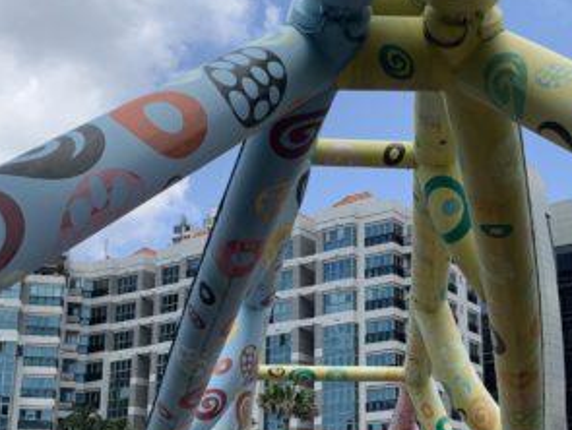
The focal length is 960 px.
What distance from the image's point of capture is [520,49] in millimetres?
8637

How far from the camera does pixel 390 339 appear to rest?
2374 inches

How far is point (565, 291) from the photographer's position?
68.4m

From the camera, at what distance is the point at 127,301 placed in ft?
245

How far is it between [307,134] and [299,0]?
4.87ft

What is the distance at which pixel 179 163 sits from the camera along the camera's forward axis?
7.03 meters

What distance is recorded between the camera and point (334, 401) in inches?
2390

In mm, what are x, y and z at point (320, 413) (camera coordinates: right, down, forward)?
(2229, 12721, 60925)

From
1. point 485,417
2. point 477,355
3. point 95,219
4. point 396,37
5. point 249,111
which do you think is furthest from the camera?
point 477,355

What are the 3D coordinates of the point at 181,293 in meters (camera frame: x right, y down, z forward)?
(-7.72, 5.85, 71.85)

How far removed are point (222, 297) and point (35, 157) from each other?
4591mm

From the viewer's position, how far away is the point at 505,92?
854cm

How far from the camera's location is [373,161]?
624 inches

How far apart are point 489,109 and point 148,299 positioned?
66.0 meters

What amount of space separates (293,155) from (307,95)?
123 centimetres

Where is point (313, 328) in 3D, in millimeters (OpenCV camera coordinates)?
(1864, 7755, 65495)

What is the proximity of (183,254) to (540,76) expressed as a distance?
65804mm

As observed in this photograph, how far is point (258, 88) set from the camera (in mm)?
7909

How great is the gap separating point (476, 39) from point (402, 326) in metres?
54.0

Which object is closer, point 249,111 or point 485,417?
point 249,111

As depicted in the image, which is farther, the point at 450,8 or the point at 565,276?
the point at 565,276

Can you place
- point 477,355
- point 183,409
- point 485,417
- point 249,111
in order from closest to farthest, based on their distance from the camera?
point 249,111
point 183,409
point 485,417
point 477,355

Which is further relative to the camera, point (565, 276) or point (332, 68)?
point (565, 276)
